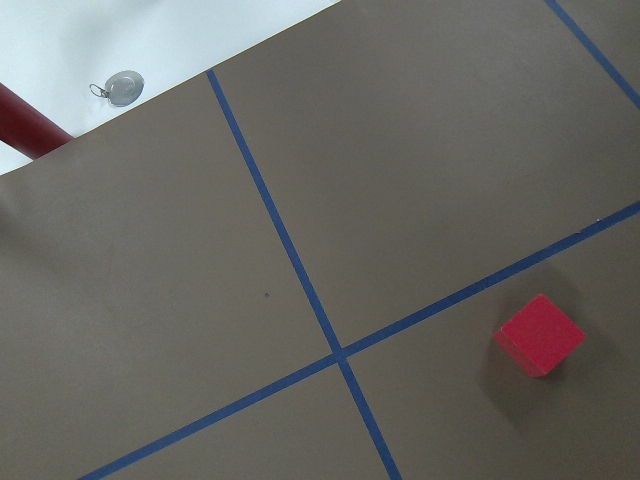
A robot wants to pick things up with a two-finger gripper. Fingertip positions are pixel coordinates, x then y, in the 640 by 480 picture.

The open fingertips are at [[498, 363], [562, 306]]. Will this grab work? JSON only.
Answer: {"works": true}

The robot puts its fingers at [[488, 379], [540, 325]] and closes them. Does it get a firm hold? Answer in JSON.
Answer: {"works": false, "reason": "finger_hits_object"}

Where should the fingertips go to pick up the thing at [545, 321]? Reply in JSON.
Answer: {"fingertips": [[494, 361], [574, 317]]}

